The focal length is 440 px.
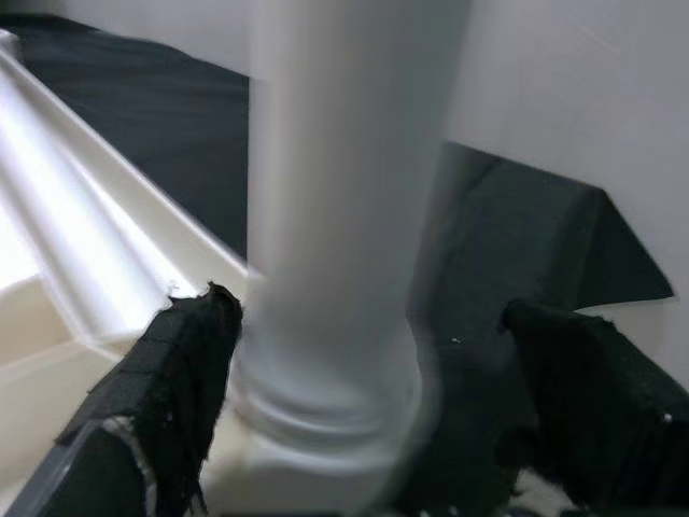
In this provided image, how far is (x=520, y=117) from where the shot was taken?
0.436 m

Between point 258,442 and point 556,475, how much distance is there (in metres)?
0.062

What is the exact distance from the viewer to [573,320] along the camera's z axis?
0.085 metres

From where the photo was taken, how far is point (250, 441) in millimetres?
100

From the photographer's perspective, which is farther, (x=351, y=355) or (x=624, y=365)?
(x=351, y=355)

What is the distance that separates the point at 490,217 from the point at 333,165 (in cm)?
29.1

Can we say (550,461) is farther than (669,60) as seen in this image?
No

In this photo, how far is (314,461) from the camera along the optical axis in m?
0.100

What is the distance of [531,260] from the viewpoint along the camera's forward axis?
0.983 ft

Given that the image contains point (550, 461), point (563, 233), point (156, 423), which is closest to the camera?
point (156, 423)

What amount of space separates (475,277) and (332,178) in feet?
0.683

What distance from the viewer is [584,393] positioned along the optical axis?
7.7 cm

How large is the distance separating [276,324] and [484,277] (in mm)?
199

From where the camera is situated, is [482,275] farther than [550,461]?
Yes

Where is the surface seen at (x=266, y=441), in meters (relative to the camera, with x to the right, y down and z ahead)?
(-0.018, 0.041, 0.100)

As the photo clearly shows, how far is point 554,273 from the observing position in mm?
311

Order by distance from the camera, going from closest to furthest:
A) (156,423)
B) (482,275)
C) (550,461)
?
(156,423), (550,461), (482,275)

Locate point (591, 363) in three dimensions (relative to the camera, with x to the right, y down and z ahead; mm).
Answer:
(42, 18, 76)

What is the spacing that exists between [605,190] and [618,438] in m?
0.423

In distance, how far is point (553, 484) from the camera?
8.1cm

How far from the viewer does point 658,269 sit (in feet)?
1.390

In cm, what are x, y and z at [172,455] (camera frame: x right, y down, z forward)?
(-2.7, 3.0, 6.8)

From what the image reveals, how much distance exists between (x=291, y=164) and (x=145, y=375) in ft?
0.133
